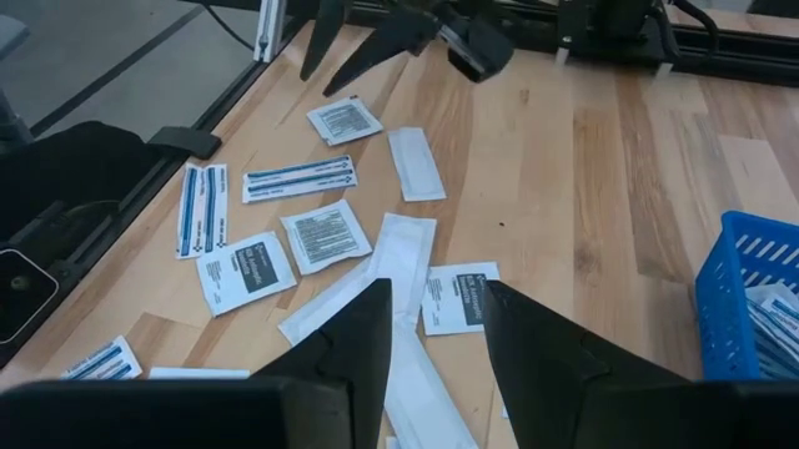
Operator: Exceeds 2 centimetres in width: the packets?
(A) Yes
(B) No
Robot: A
